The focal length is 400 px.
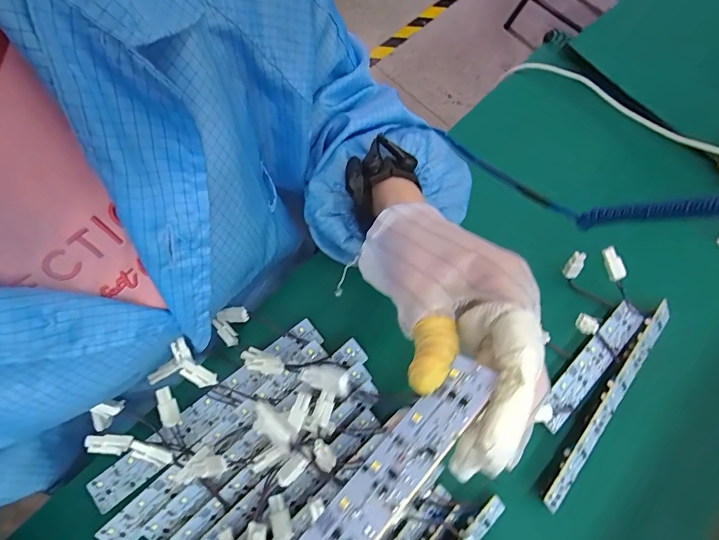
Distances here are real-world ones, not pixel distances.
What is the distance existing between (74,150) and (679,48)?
43.31 inches

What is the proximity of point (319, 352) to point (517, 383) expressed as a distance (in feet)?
0.648

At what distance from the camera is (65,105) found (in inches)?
5.79

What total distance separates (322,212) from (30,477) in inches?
11.10

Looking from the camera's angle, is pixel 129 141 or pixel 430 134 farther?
pixel 430 134

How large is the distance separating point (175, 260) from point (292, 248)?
0.171 metres

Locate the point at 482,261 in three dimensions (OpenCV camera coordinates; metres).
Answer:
(0.057, -0.004, 0.184)

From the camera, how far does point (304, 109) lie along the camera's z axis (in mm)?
277

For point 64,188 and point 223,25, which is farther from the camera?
point 223,25

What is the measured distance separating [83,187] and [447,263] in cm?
16.9

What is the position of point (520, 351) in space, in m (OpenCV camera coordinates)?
(0.061, 0.031, 0.152)

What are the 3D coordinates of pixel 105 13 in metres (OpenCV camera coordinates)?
(-0.090, -0.091, 0.142)

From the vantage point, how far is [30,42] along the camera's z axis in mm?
135

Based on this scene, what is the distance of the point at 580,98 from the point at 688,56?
61.0 centimetres

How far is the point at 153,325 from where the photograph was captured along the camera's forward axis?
223 millimetres

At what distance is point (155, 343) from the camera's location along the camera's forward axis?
23.4 cm

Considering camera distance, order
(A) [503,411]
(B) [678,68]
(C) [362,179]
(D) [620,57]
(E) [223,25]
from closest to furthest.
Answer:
(A) [503,411]
(E) [223,25]
(C) [362,179]
(B) [678,68]
(D) [620,57]

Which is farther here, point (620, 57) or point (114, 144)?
point (620, 57)

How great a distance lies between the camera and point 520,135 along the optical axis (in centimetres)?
53.1

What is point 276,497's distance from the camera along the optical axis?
0.263m

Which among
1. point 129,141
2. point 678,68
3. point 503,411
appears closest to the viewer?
point 503,411

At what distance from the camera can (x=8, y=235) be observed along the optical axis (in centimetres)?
17.2

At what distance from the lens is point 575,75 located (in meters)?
0.435
